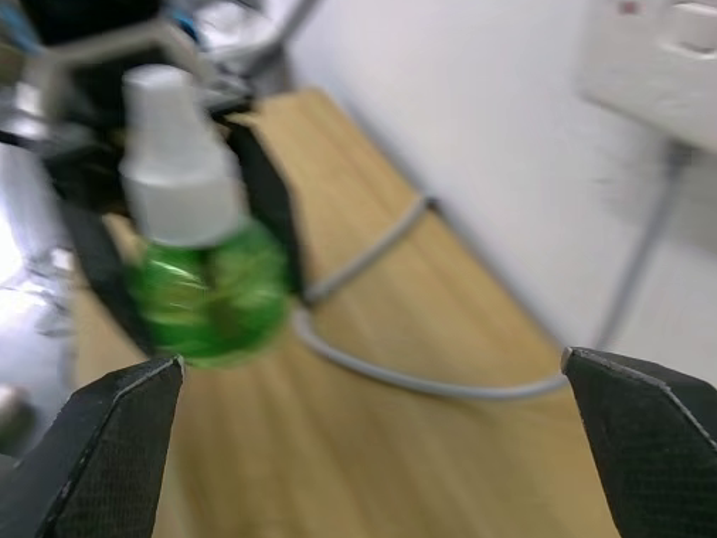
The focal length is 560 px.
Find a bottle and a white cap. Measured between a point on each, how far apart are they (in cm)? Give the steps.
Bottle: at (210, 276), depth ≈ 15.2 cm
White cap: at (179, 167), depth ≈ 13.5 cm
Gap across the image ≈ 2.6 cm
Depth gap = 15.2 - 13.5 = 1.7 cm
Straight-line distance = sqrt(gap across the image^2 + depth gap^2) = sqrt(2.6^2 + 1.7^2) = 3.1 cm
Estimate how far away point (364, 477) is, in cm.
30.6
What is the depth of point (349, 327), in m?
0.381
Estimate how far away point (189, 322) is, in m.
0.156
